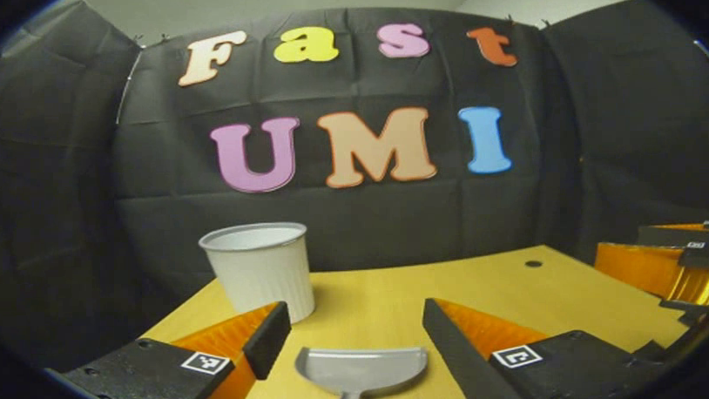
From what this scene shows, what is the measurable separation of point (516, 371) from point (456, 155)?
2.315 ft

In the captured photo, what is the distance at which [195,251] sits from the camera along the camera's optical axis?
2.370 feet

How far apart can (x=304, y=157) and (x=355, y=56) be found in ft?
1.11

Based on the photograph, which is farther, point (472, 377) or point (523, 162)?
point (523, 162)

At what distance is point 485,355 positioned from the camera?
0.247ft

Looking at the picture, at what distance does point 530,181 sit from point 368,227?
51.2 cm

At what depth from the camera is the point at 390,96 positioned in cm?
67.1

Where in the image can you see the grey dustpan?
(364, 370)

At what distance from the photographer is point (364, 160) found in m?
0.70

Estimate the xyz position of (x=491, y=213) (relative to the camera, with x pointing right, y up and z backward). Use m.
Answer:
(0.390, -0.044, -0.724)

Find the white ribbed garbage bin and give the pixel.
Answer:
[259, 269]

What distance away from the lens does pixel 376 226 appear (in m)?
0.72

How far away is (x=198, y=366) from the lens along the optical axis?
6.2 cm

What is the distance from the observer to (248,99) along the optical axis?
66.0cm

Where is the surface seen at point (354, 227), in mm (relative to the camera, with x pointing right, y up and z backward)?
(-1, -83, -716)

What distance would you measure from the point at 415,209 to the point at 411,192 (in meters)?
0.05

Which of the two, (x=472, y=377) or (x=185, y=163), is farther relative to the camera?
(x=185, y=163)

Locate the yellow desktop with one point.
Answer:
(386, 306)

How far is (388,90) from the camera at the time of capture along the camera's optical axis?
66.8 cm

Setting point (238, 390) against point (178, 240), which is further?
point (178, 240)
